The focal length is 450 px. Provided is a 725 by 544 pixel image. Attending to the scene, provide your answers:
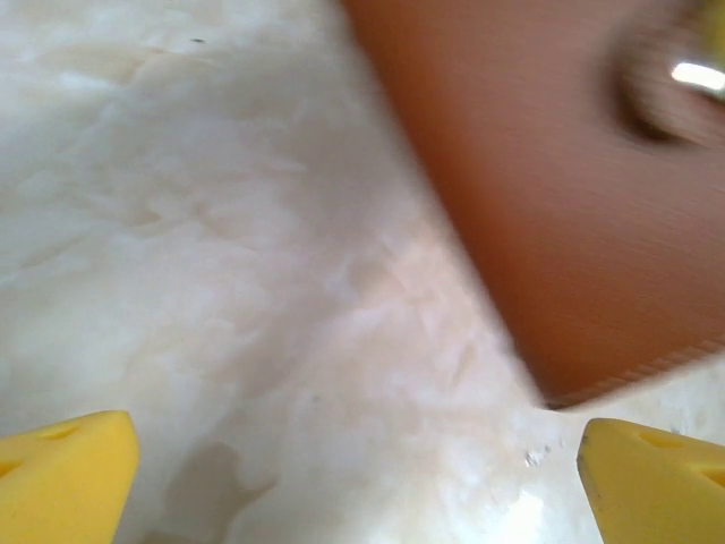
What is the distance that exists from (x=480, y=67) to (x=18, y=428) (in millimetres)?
161

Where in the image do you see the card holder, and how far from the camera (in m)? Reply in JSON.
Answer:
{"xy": [566, 193], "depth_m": 0.079}

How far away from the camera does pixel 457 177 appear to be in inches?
3.23

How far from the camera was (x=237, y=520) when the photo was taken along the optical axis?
0.462 feet

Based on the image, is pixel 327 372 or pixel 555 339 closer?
pixel 555 339

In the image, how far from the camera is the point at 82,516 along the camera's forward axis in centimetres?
7.8

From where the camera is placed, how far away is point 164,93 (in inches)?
8.23

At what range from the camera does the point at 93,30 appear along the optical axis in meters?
0.214

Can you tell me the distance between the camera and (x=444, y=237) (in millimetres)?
219

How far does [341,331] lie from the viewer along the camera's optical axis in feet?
0.592

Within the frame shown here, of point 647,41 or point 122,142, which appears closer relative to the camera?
point 647,41

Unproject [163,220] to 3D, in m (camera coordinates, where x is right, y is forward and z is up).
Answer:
(-0.077, 0.180, 0.022)

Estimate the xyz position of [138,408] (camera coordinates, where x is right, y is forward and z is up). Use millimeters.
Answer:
(-72, 147, -44)

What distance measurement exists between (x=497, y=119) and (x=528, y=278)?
0.030 metres

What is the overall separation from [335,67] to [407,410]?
0.191 metres

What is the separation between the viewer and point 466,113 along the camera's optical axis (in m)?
0.078

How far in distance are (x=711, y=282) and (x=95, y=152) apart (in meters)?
0.209
